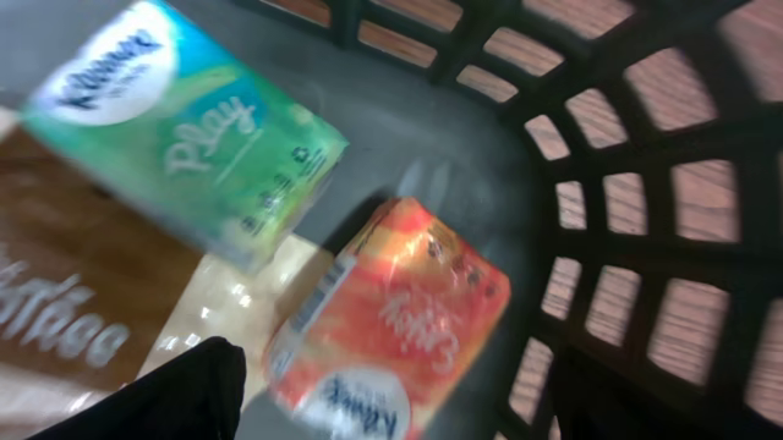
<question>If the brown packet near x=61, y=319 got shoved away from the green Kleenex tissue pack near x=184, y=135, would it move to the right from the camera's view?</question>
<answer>no</answer>
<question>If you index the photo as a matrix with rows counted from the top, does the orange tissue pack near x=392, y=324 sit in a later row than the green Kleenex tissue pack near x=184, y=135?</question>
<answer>yes</answer>
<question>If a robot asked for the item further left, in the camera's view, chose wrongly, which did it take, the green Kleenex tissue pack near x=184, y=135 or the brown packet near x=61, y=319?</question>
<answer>the green Kleenex tissue pack</answer>
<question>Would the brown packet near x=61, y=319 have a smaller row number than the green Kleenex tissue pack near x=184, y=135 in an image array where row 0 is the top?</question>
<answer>no</answer>
